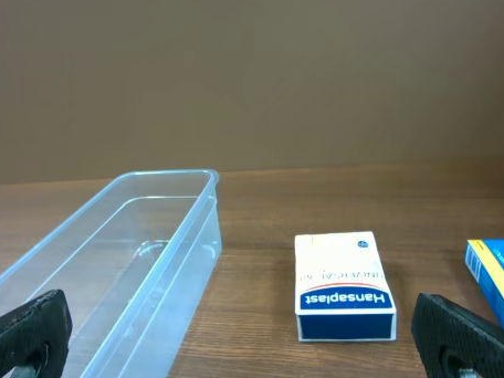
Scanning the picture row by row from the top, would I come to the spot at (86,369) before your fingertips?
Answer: No.
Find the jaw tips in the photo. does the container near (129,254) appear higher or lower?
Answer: The container near (129,254) is higher in the photo.
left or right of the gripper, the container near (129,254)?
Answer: For alignment with the container near (129,254), the direction of travel is left.
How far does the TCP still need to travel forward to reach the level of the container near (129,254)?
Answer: Along the tool axis, the container near (129,254) sits beyond the tool tip by 0.290 meters.
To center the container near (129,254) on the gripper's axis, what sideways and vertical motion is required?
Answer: To line the gripper up with the container near (129,254) in its own frame, it should move 0.152 meters to the left and 0.199 meters down.
